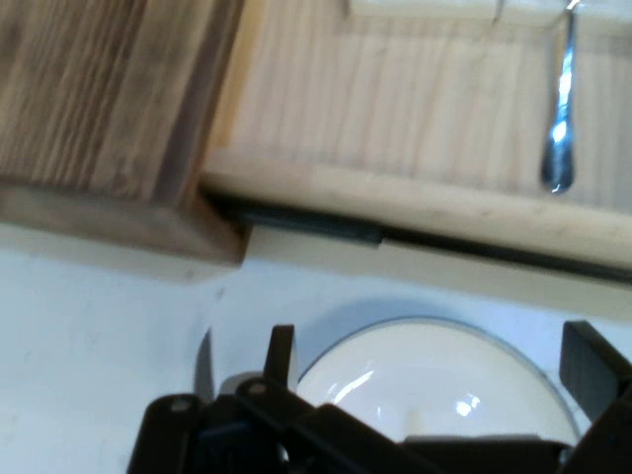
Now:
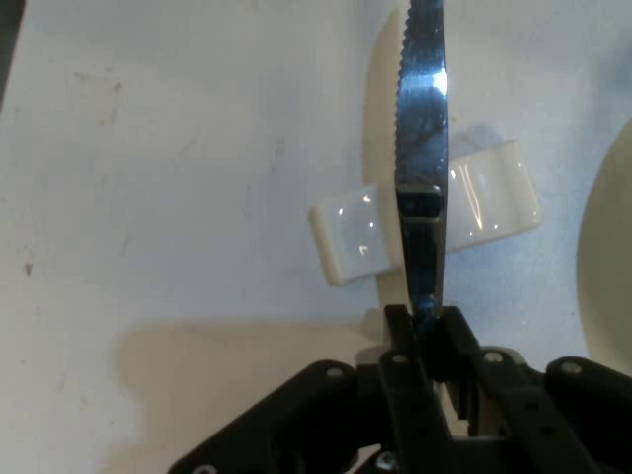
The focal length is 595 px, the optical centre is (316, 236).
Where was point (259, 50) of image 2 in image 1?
[83, 395]
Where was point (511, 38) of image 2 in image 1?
[217, 369]
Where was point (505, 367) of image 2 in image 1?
on the gripper
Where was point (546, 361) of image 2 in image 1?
out of view
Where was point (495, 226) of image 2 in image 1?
out of view
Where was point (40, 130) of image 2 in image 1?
out of view
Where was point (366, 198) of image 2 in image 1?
out of view
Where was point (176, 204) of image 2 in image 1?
out of view
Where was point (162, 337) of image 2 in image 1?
out of view
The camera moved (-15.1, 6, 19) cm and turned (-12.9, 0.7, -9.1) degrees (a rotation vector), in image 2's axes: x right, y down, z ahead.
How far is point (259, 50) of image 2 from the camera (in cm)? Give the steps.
Match in image 1: (83, 395)
Lens distortion: small
Corrected for the turn = (83, 395) rotated by (12.9, -0.7, 9.1) degrees = (70, 220)
Shift in x = 70 - 259 = -189 px
Pixels from centre = 70 - 316 = -246 px
Depth = (focal length · move right - pixels from centre · move ahead) / shift = (595 · (-15.1) - (-246) · 19) / (-189) = (-8984.5 - (-4674)) / (-189) = -4310.5 / (-189) = 22.8 cm
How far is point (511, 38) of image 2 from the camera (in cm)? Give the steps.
Match in image 1: (217, 369)
Lens distortion: small
Corrected for the turn = (217, 369) rotated by (12.9, -0.7, 9.1) degrees = (203, 216)
Shift in x = 203 - 511 = -308 px
Pixels from centre = 203 - 316 = -113 px
Depth = (focal length · move right - pixels from centre · move ahead) / shift = (595 · (-15.1) - (-113) · 19) / (-308) = (-8984.5 - (-2147)) / (-308) = -6837.5 / (-308) = 22.2 cm
